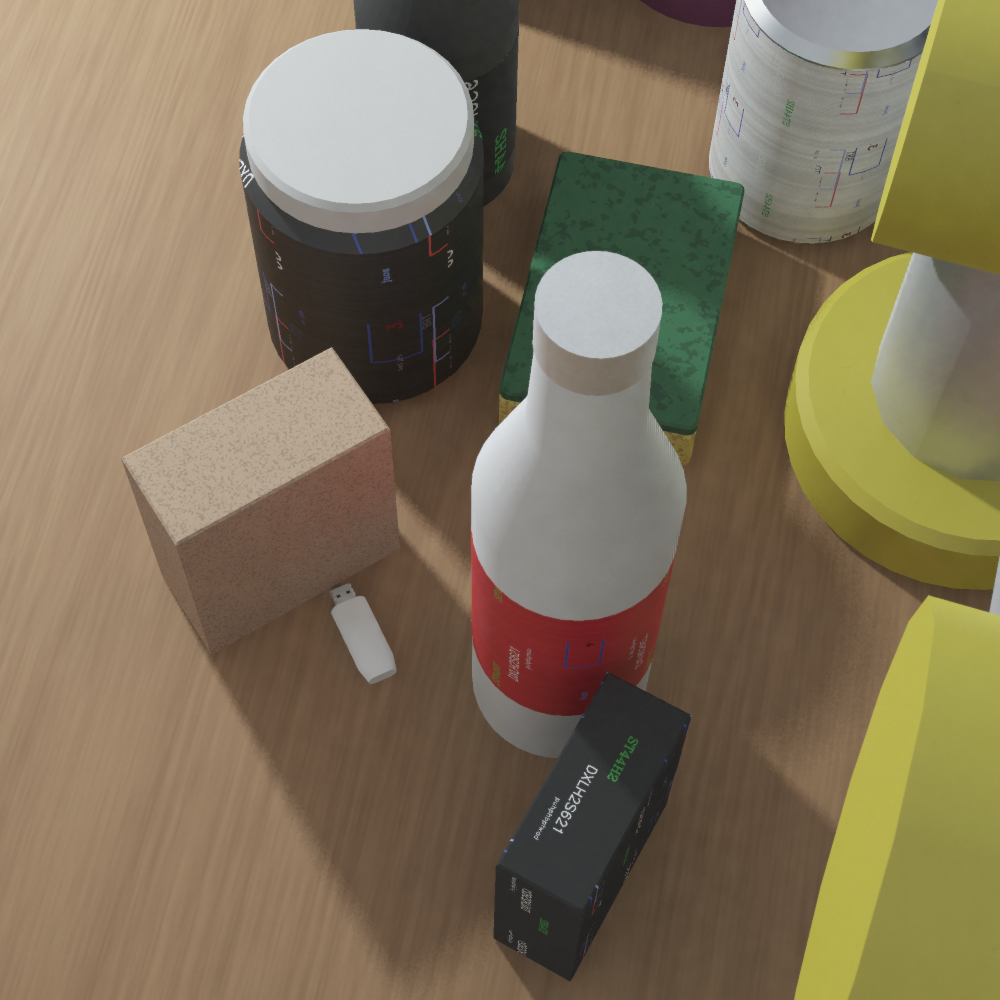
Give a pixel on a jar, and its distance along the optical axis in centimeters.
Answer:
(367, 208), 58.8 centimeters

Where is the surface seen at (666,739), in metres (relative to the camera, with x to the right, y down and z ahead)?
(0.049, 0.070, 0.548)

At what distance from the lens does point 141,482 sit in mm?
580

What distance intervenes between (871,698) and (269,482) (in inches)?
8.68

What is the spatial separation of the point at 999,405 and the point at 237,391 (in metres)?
0.275

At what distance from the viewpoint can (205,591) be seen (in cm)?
60.6

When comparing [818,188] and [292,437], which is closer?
[292,437]

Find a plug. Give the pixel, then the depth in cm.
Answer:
(362, 634), 64.4 cm

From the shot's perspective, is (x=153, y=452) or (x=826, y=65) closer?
(x=153, y=452)

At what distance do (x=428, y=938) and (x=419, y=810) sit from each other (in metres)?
0.043

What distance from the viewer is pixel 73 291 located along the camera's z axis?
0.716 meters

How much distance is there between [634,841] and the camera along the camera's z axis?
57.1 centimetres

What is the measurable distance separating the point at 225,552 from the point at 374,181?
12.6 centimetres

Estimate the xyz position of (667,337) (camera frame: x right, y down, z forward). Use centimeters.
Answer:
(6.0, -5.8, 67.5)

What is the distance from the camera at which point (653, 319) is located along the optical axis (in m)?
0.439

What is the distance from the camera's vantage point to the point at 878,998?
10.89 inches

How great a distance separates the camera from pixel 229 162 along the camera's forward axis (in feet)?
2.442

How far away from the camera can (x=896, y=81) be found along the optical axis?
0.645 metres

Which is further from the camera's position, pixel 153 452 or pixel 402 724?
pixel 402 724
